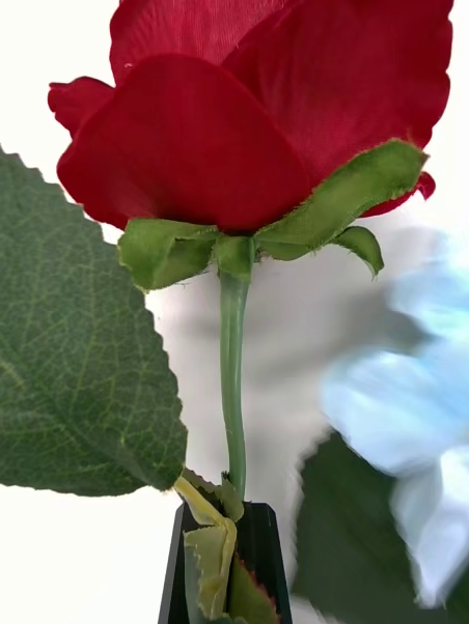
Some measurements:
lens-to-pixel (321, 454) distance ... 152 millimeters
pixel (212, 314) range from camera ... 164 millimeters
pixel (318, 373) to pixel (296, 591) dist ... 80 millimeters
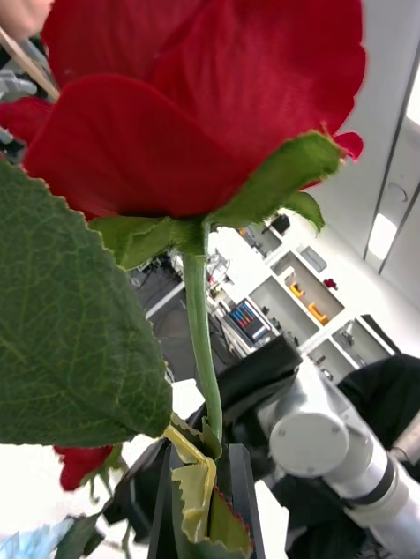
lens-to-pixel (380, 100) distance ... 2985 millimeters
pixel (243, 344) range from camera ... 2999 millimeters
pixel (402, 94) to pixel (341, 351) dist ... 3524 millimeters
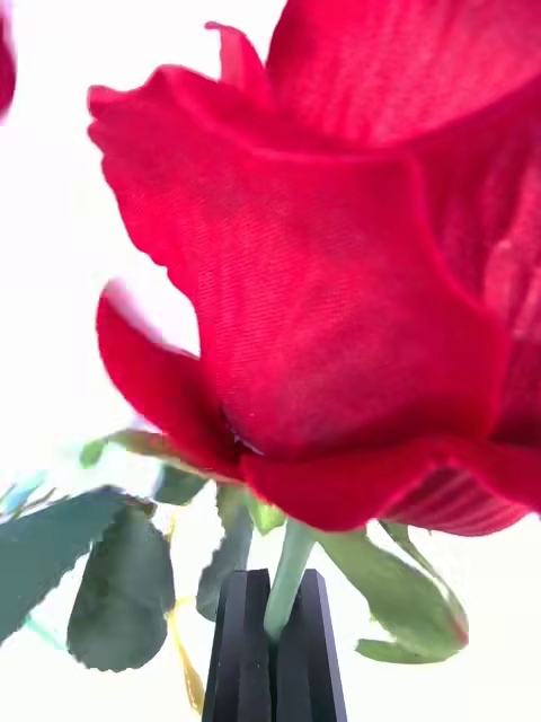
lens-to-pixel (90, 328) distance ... 180 millimeters
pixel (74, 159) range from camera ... 164 millimeters
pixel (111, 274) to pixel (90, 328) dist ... 24 millimeters
